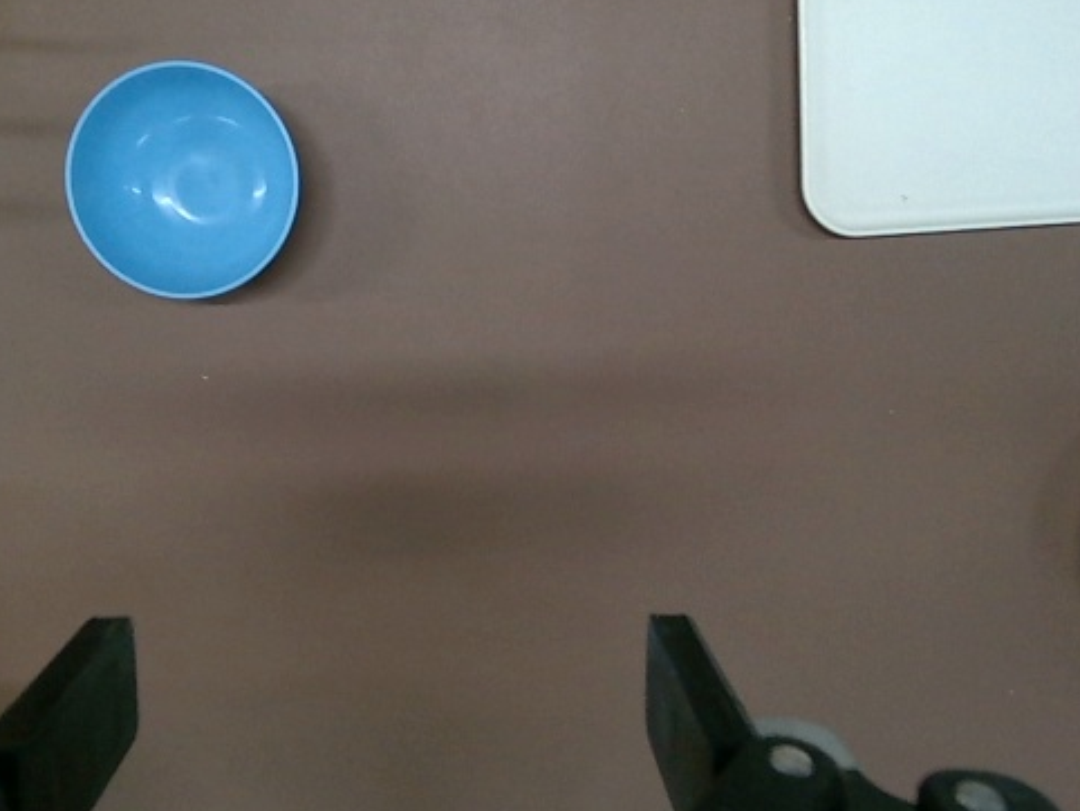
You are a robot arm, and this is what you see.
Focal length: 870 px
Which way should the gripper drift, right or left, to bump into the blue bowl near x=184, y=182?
Left.
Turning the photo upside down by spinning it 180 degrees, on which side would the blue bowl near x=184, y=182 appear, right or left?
Right.
